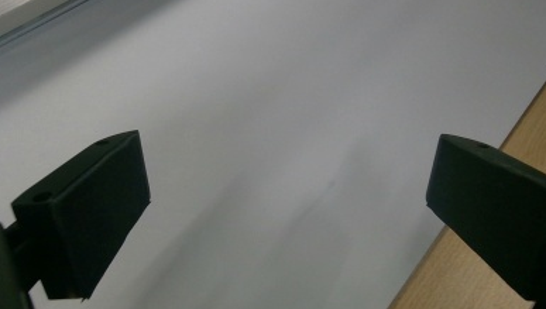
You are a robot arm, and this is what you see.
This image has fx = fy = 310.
I'd like to know how much farther point (515, 124) is than the wooden strip at (462, 280) from where the camera is. In m, please.
=> 0.036 m
Compared with point (312, 184), is the bare mat at (285, 68) closer to the camera?
=> Nope
depth from camera for point (504, 140)
In m, please.
=> 0.150 m
how about point (82, 120), is it farther than 0.4 m from the camera
=> Nope
Need depth of point (391, 273) from the camera. In m, please.
=> 0.118 m
How far is point (223, 95) from where the picture was taken? In m, please.
=> 0.159 m
how far is point (312, 184) from the bare mat at (285, 68) in real life
In m, please.
=> 0.070 m
